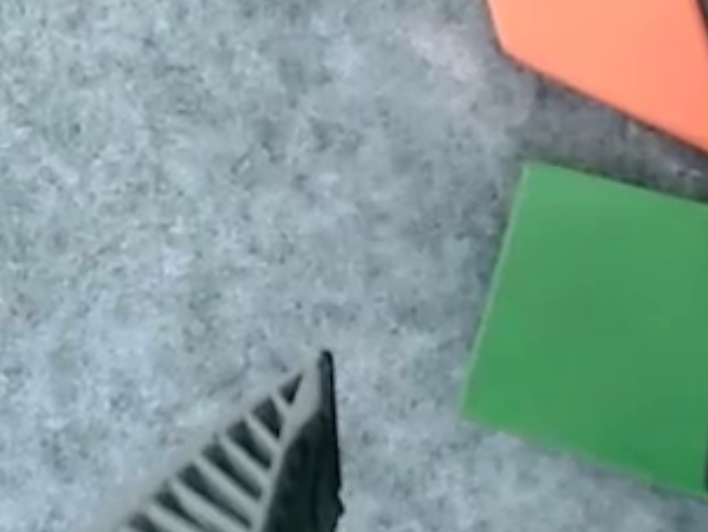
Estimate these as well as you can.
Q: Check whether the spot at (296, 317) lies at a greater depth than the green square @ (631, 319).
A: yes
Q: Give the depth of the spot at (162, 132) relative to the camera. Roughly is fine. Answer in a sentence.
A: I'd say 166 mm.
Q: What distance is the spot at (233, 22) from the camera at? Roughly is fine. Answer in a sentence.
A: That's 162 mm.
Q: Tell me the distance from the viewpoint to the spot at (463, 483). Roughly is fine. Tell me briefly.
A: About 149 mm.
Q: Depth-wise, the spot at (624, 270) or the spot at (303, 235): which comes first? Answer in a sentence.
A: The spot at (624, 270) is in front.
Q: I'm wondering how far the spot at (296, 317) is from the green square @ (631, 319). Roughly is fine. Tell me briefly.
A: Straight line: 51 mm.
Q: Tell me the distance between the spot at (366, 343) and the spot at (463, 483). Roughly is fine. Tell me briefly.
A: 24 mm
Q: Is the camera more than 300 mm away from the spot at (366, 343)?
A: no
